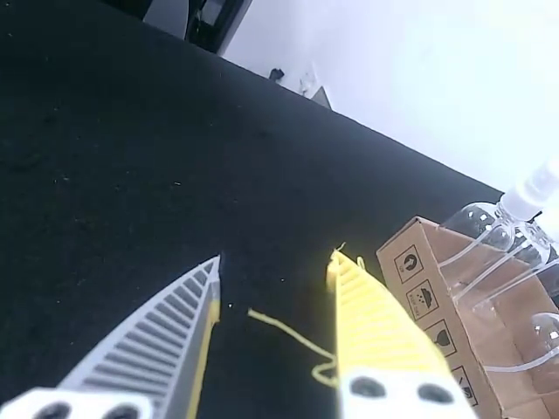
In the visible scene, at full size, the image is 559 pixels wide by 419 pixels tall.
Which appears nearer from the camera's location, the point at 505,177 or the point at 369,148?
the point at 369,148

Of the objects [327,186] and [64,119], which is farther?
[327,186]

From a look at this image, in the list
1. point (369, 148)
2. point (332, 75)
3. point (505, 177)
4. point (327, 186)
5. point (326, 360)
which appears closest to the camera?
point (326, 360)

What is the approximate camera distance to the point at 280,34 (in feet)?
5.578

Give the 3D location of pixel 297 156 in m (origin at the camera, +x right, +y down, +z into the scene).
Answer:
(0.027, -0.046, 0.375)

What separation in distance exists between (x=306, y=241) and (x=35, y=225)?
18.0 centimetres

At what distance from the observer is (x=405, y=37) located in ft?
3.674

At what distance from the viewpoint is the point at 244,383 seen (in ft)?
0.680

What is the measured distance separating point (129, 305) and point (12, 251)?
0.195 feet

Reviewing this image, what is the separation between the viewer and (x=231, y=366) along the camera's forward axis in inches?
8.25

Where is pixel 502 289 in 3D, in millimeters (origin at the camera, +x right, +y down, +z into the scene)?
(217, 79, 370)

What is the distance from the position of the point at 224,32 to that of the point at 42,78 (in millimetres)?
1623

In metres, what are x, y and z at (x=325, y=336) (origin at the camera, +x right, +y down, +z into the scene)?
(0.036, 0.085, 0.255)

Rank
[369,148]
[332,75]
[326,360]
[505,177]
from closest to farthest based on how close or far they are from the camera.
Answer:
[326,360]
[369,148]
[505,177]
[332,75]

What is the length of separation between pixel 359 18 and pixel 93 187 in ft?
4.398

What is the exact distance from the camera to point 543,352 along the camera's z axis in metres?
0.342

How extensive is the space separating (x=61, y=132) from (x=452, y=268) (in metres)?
0.308

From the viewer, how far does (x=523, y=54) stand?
794 millimetres

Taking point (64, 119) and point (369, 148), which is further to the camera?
point (369, 148)

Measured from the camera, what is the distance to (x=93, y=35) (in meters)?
0.323

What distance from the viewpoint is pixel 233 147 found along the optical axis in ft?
1.082

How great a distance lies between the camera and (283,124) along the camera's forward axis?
400 millimetres

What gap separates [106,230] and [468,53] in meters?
0.959
